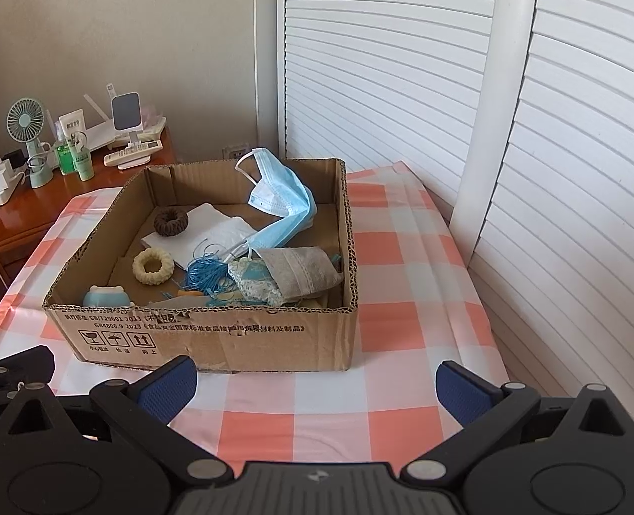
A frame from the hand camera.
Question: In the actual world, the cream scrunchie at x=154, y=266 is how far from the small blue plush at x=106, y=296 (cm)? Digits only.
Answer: 8.3

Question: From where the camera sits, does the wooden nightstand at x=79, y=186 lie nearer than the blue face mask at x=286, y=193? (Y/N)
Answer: N

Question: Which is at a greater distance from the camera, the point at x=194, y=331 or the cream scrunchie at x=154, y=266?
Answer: cream scrunchie at x=154, y=266

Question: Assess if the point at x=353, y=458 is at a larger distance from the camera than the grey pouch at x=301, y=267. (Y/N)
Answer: N

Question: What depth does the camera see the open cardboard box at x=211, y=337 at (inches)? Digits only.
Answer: 10.1

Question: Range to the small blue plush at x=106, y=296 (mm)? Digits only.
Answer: 279

